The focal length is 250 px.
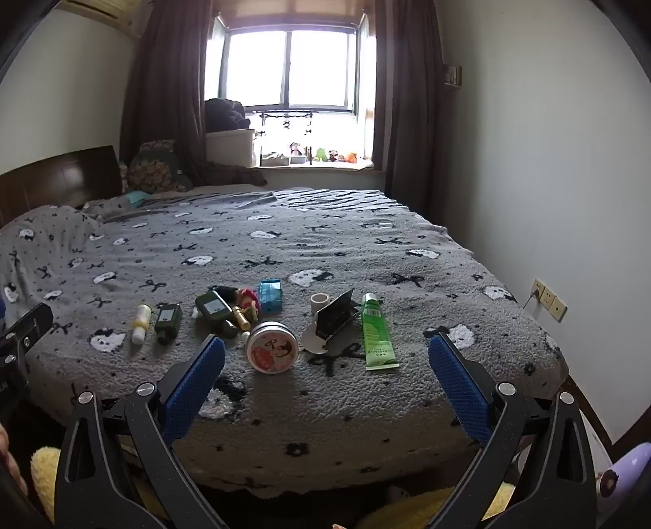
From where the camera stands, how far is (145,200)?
1243mm

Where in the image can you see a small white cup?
(320, 302)

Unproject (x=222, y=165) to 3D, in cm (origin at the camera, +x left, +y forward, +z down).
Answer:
(76.3, 165.0, -76.1)

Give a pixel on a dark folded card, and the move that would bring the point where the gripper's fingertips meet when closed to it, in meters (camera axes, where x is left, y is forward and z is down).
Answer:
(336, 320), offset (-0.017, 0.254, 0.045)

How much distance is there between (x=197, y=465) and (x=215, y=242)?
0.613 m

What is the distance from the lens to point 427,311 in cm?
43.0

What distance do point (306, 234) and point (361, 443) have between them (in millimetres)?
606

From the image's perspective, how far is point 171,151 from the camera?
4.756ft

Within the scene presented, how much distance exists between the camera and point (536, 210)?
90.2cm

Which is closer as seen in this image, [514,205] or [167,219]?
[167,219]

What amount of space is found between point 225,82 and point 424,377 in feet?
9.167

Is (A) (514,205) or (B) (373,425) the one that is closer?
(B) (373,425)

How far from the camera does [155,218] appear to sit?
95.8cm

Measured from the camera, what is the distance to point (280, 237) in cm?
74.2

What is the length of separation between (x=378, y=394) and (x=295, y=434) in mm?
112

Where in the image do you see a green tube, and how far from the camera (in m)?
(376,331), 0.369 m

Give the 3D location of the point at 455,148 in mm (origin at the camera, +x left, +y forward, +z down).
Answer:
(-970, 1523, -880)

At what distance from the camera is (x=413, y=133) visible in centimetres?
152.5

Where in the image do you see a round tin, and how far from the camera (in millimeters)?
[272, 345], 293 millimeters

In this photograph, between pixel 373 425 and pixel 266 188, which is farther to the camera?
pixel 266 188

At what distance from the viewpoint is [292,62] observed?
73.99 inches
